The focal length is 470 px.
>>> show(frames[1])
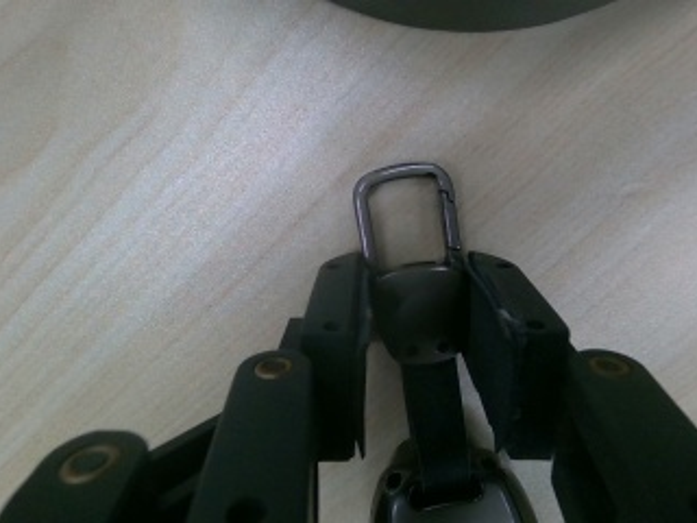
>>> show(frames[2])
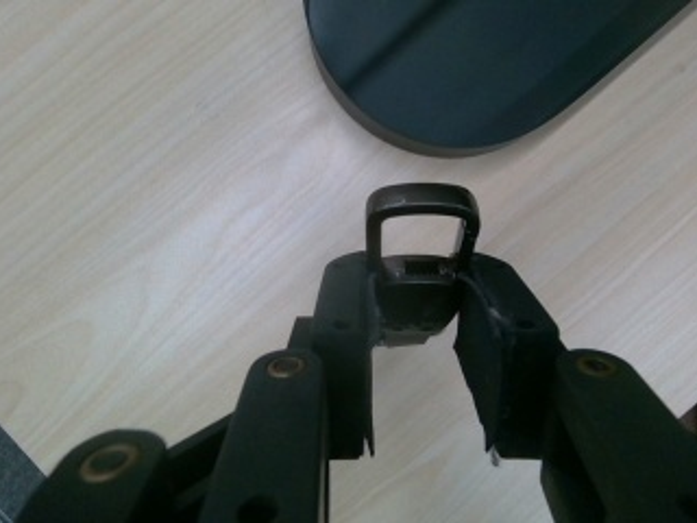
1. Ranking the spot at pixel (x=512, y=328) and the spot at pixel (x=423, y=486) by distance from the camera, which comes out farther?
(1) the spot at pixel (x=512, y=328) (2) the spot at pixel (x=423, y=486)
2
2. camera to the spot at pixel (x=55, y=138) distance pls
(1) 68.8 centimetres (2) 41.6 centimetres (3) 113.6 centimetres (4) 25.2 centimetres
4
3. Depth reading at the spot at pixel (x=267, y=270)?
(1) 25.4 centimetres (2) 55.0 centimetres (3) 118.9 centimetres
1
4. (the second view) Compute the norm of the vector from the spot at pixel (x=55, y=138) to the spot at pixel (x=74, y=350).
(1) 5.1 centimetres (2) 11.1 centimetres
2
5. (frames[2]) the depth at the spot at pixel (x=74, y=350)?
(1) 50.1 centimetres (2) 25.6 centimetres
2
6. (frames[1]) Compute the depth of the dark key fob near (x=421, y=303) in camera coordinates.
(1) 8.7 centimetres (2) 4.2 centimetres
1
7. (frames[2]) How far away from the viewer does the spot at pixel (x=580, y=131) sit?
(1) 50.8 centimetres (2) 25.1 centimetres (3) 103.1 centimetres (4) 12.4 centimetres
2
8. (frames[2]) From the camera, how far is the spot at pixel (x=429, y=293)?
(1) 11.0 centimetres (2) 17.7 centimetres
1
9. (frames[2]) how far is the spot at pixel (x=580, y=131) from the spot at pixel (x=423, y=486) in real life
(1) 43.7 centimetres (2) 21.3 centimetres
2
